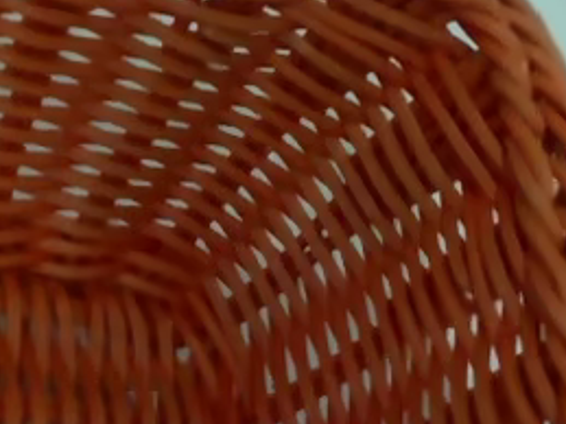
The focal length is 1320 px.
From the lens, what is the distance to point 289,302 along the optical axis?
240 mm

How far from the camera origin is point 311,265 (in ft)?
0.767

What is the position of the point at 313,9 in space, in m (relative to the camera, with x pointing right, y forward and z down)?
(0.005, 0.202, -0.031)

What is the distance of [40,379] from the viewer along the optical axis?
0.792 ft

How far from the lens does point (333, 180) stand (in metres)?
0.225

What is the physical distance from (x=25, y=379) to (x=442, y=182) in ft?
0.286

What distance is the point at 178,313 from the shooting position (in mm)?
262

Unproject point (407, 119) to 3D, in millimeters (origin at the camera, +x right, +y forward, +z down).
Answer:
(20, 208, -15)

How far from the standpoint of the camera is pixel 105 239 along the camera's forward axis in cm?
25.0

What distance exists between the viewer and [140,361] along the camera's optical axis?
253 millimetres

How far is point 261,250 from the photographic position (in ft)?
0.801

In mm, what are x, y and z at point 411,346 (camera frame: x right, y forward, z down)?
(20, 209, 21)

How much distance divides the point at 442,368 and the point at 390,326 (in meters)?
0.015

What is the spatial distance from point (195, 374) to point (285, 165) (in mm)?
50

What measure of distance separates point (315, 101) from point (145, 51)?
0.029 m

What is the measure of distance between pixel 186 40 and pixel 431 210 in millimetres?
47

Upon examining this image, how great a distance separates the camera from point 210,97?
8.74 inches
